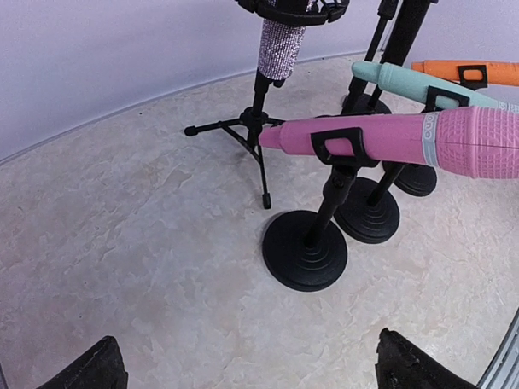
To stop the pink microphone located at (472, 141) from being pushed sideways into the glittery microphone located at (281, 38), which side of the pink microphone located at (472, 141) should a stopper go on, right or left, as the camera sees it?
left
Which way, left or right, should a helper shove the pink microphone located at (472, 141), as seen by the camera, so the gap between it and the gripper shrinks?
left
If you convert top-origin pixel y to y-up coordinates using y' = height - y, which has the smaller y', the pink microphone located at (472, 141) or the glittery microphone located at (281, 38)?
the pink microphone
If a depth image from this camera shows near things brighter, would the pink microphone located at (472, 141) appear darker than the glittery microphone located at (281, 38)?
no
